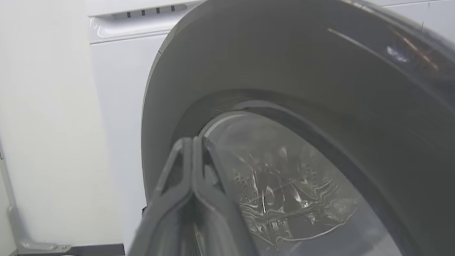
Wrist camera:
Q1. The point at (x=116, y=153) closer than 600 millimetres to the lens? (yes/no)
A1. yes

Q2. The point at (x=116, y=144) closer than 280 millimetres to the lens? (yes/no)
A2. no

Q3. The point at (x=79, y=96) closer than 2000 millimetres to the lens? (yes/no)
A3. yes

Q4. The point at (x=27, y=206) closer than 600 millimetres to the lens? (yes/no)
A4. no

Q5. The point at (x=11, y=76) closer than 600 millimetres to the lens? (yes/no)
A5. no

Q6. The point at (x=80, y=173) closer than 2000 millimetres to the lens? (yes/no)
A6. yes

